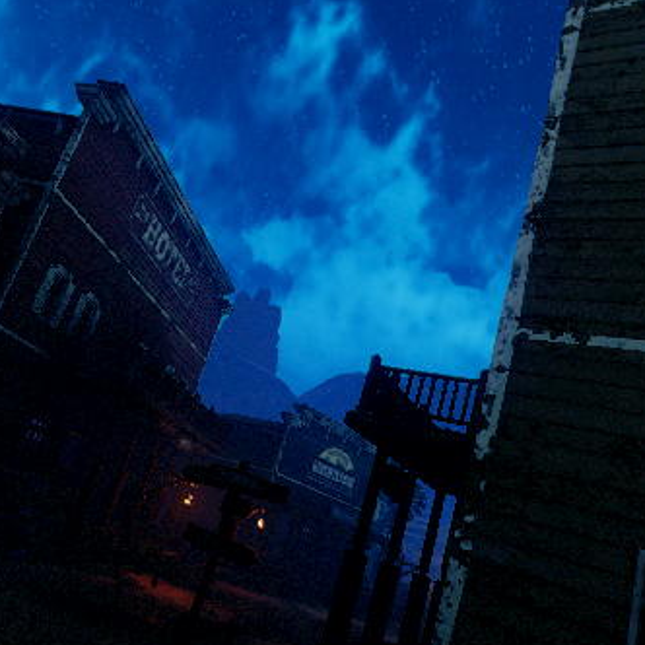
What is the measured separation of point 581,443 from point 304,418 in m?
28.6

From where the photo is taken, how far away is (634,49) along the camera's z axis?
7.03 m

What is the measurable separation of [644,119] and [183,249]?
2061 cm

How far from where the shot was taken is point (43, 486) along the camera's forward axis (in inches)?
555

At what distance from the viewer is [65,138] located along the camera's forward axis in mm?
16397

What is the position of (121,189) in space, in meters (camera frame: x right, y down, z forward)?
(-6.60, -4.31, 19.35)

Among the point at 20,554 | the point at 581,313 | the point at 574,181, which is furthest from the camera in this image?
the point at 20,554

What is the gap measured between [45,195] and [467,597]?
576 inches

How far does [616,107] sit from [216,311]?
25.4 metres

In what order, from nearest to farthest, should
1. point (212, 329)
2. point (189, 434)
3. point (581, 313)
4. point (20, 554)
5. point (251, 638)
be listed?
1. point (581, 313)
2. point (20, 554)
3. point (251, 638)
4. point (189, 434)
5. point (212, 329)

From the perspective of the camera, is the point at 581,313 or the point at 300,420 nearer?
the point at 581,313

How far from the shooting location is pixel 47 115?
54.4ft

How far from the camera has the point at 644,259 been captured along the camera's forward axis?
238 inches

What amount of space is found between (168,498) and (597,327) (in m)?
33.2

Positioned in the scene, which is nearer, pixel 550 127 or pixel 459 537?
pixel 459 537

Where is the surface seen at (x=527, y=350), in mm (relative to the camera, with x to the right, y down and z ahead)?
(1847, 261, 6129)

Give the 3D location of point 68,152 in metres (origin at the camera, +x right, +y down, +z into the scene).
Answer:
(-7.03, -4.67, 16.21)

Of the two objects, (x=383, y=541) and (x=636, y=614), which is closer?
(x=636, y=614)

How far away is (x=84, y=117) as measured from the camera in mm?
16588

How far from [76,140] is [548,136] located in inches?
534

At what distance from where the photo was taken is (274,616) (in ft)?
64.9

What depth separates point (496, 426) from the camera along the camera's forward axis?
593 cm

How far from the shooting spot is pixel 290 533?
99.7ft
